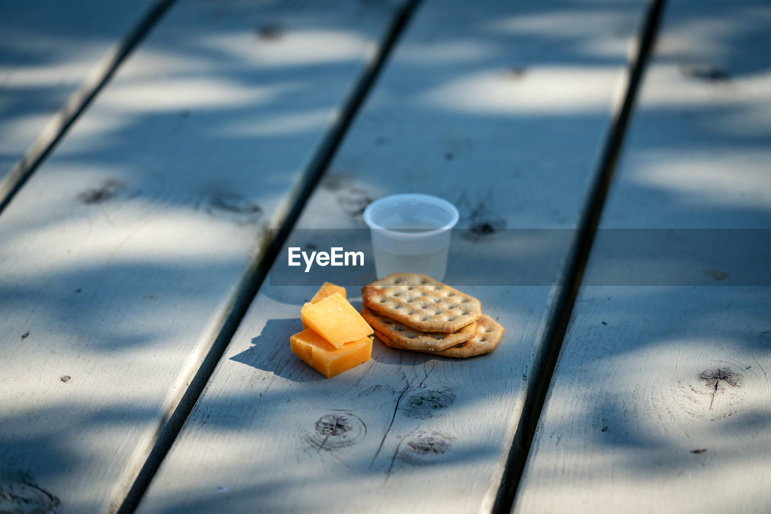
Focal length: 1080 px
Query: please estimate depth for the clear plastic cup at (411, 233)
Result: The depth of the clear plastic cup at (411, 233) is 51.7 cm.
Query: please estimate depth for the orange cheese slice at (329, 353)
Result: The depth of the orange cheese slice at (329, 353) is 47.7 cm.
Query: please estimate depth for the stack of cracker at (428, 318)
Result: The depth of the stack of cracker at (428, 318) is 48.9 cm.
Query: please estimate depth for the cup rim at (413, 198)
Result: The depth of the cup rim at (413, 198) is 54.6 cm.
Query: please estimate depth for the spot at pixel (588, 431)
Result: The depth of the spot at pixel (588, 431) is 45.3 cm.
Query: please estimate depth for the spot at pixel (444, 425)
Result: The depth of the spot at pixel (444, 425) is 45.8 cm.
